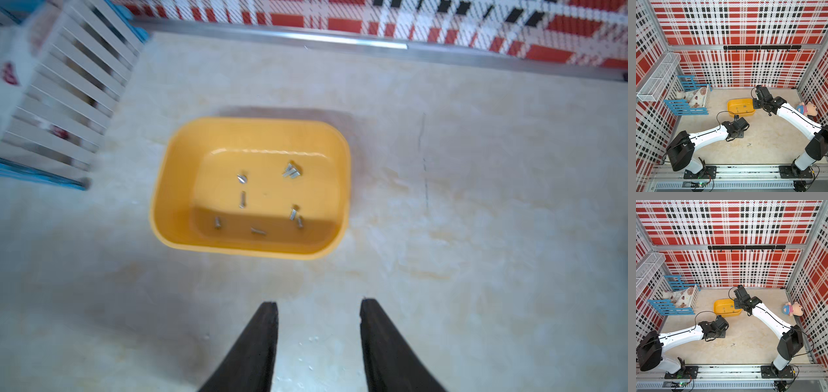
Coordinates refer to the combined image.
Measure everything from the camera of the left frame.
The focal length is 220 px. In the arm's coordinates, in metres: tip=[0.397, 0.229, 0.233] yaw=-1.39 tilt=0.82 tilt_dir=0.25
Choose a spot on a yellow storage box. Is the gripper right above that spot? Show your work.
Yellow storage box: pixel (176, 176)
Spot straight below the gripper: (328, 292)
Gap right in the image ≈ -0.209 m
Gap up in the image ≈ 0.140 m
Image right, in the arm's axes = (cos(yaw), sin(yaw)) = (cos(-1.39), sin(-1.39)) = (0.180, -0.984)
Image up, in the arm's axes = (-sin(yaw), cos(yaw)) = (0.984, 0.180)
Move = gap right · image right + gap up · image up = -0.209 · (0.180, -0.984) + 0.140 · (0.984, 0.180) = (0.100, 0.231) m
New position = tip + move = (0.397, 0.229) + (0.100, 0.231) = (0.497, 0.460) m
Distance to move = √(0.100² + 0.231²) = 0.252 m
Lined up (within 0.02 m)? 0.252 ≥ 0.02, so no
